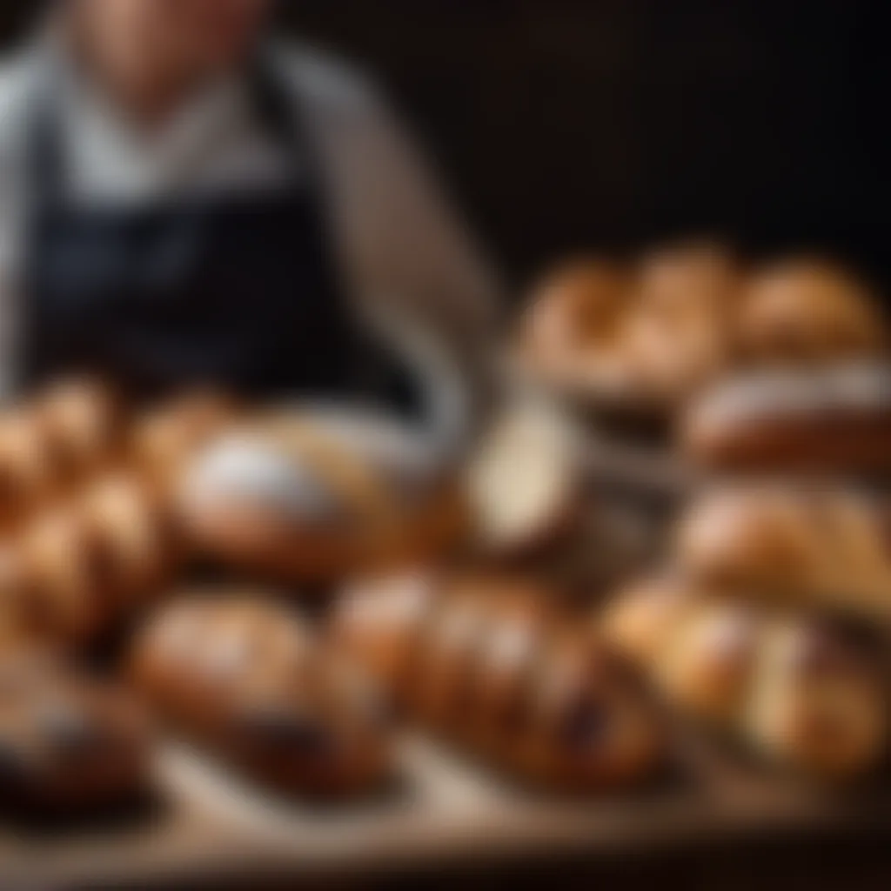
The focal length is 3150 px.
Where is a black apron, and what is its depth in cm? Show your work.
Location: (190, 280)
Opposite edges: (28, 261), (345, 301)
Apparent size = √((345 - 28)² + (301 - 261)²) = 320 px
Real size ≈ 34.0 cm
Distance from the camera = focal length × real size / apparent size = 3150 × 34.0 / 320 = 334.7 cm
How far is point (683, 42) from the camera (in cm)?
343.4
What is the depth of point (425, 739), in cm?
308.2
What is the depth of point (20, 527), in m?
3.19
